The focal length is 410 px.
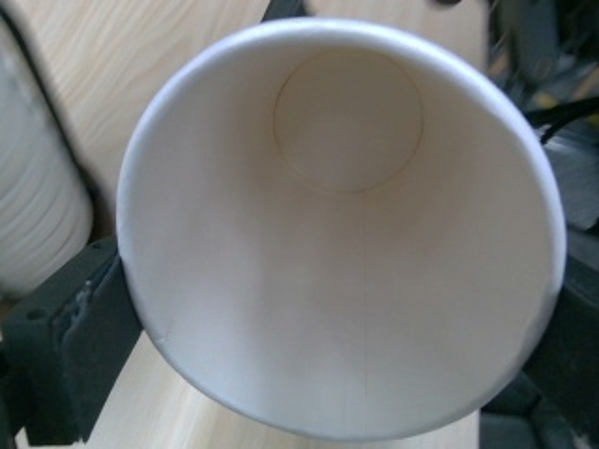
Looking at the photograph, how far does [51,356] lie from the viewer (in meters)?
0.058

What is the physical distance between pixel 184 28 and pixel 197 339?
29.2cm

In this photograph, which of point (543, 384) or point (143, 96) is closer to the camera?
point (543, 384)

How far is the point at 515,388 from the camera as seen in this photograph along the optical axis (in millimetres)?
336

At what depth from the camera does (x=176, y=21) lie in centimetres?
31.3

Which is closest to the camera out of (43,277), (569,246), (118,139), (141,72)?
(43,277)

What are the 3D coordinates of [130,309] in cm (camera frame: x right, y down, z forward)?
(-3.5, 1.8, 8.1)

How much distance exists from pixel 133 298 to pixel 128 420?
5.25 inches

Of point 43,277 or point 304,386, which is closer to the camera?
point 304,386

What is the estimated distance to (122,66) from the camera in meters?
0.279

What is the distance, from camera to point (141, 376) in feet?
0.624

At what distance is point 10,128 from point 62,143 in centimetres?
4.4

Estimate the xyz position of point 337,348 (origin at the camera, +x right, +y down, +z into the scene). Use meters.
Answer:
(0.009, 0.031, 0.103)

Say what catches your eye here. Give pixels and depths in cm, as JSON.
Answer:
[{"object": "cup", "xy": [336, 232], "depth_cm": 13.9}]

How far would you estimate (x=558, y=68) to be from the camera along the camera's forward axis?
0.477ft

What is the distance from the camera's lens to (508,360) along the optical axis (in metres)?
0.078

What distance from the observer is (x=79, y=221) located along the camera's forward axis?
189 mm

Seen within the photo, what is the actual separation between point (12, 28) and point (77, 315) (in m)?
0.112
